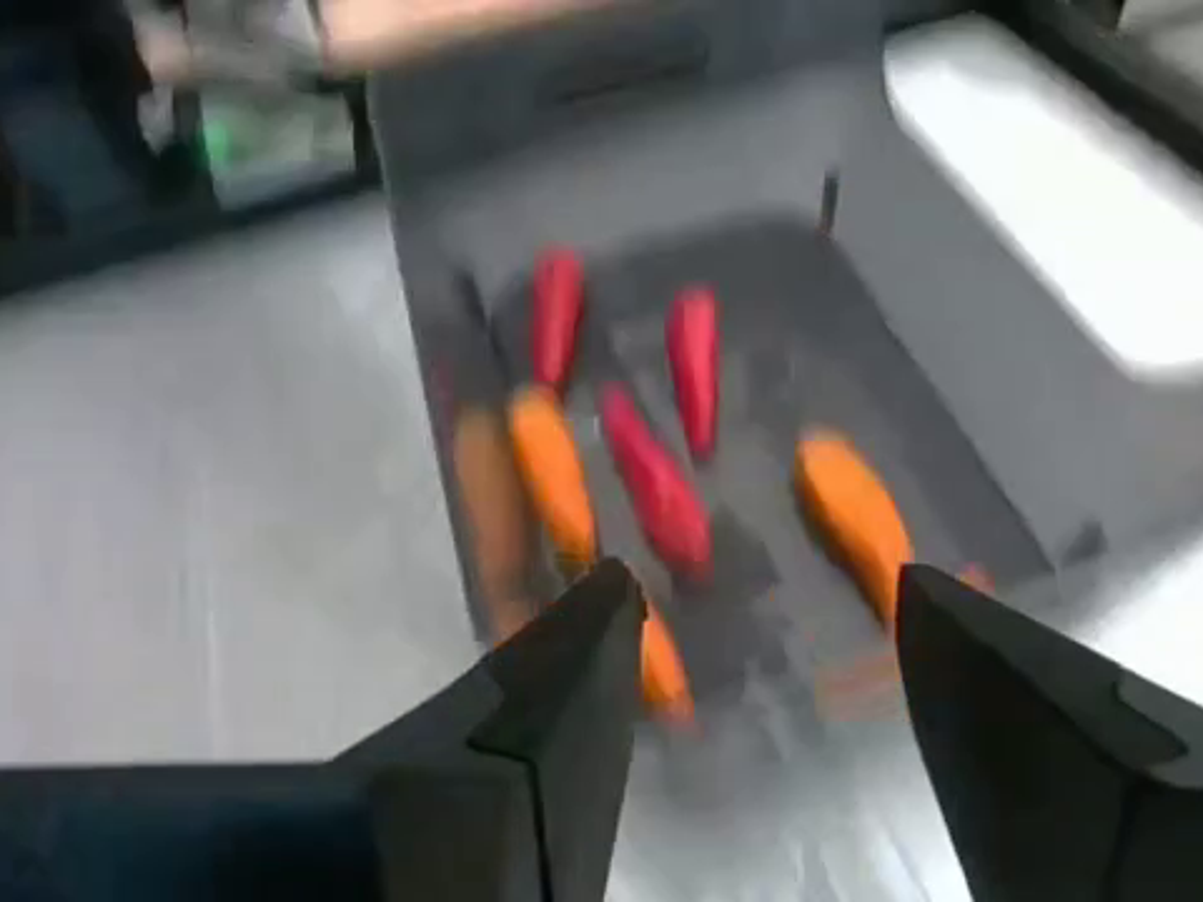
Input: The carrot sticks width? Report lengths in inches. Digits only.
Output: 0.6
